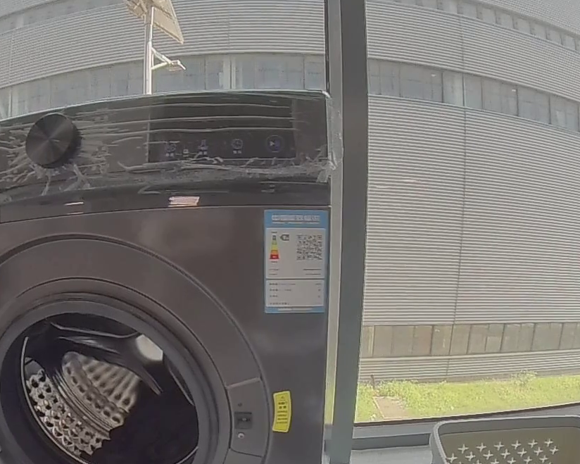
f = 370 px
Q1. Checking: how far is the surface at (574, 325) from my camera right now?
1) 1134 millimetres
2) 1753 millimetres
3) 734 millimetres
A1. 1)

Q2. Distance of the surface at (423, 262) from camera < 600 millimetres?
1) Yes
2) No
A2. 2)

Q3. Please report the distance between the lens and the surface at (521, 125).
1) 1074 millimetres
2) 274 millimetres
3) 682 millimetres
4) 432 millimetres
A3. 1)

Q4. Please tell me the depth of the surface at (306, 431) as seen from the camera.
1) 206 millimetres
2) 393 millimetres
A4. 2)

